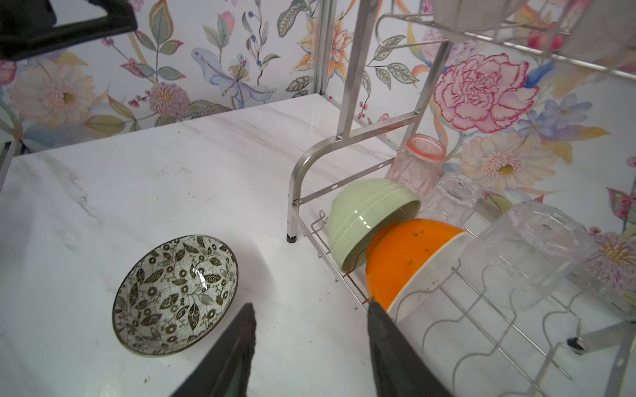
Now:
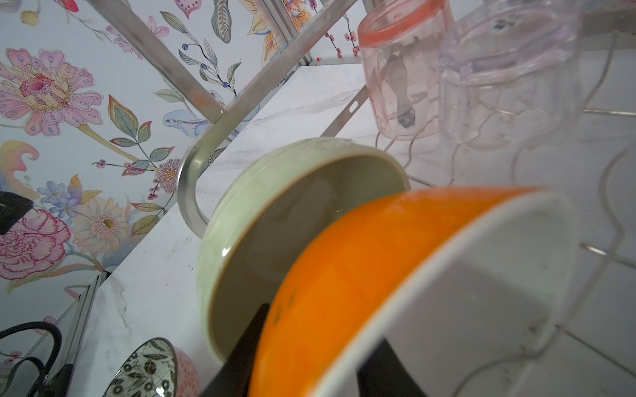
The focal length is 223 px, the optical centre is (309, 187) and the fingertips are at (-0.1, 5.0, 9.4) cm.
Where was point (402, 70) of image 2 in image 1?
[417, 171]
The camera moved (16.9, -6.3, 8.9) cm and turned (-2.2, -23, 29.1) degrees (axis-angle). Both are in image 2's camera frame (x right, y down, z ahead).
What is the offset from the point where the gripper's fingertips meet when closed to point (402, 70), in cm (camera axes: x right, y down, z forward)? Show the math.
Same point in image 1: (417, 171)
Lens distortion: small
Without the rotation = (417, 171) rotated by (2.2, 23, -29.1) degrees = (525, 60)
Shift in x = 525 − 402 = 123 px
Pixels from centre = 525 − 309 = 216 px
Depth = (focal length × move right − pixels from centre × move ahead) ÷ shift = (223 × 16.9 − 216 × 8.9) ÷ 123 = (3768.7 − 1922.4) ÷ 123 = 1846.3 ÷ 123 = 15.0 cm
Right of the camera ≈ 6.3 cm
Down from the camera ≈ -7.4 cm
From the fingertips = (right, down, depth) − fingertips = (6.3, -7.4, 15.0) − (-0.1, 5.0, 9.4) = (6.4, -12.4, 5.6) cm
Between the fingers? no
